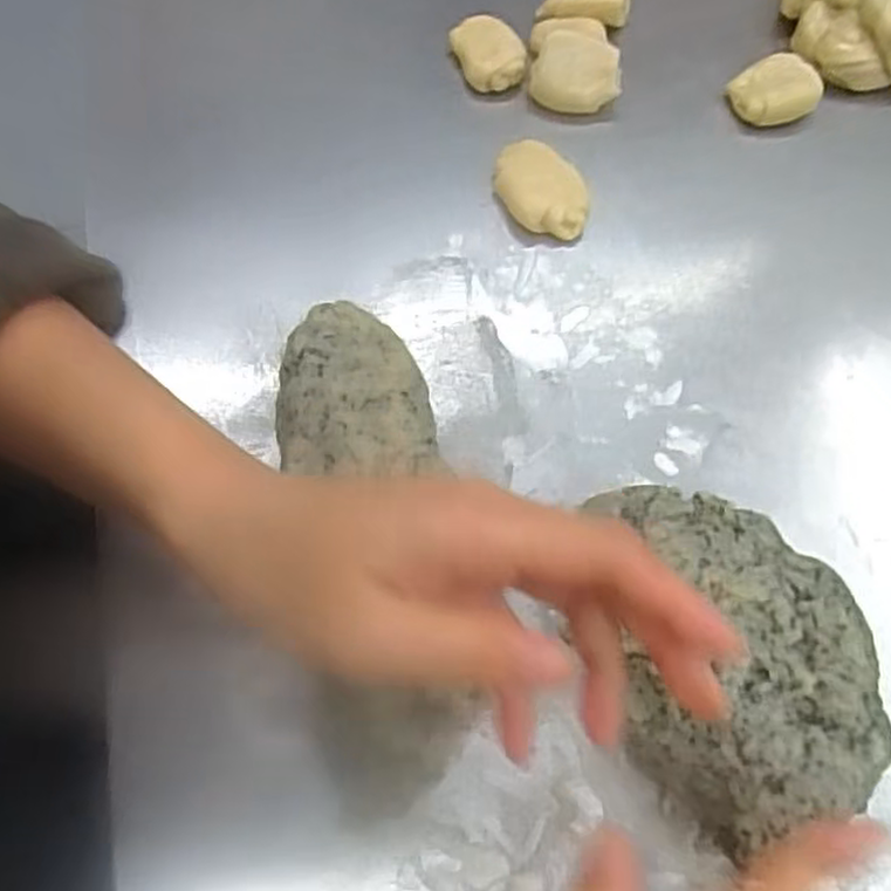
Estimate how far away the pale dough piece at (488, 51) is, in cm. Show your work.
Opposite edges: (487, 14), (487, 97)
Real size ≈ 4.5 cm
Size in pixels = 97 - 14 = 83 px
Focal length ≈ 820 px
Depth = focal length × real size / size in pixels = 820 × 4.5 / 83 = 44.5 cm
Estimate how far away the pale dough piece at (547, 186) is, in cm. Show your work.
Opposite edges: (540, 141), (540, 241)
Real size ≈ 5.0 cm
Size in pixels = 241 - 141 = 100 px
Depth = focal length × real size / size in pixels = 820 × 5.0 / 100 = 41.0 cm
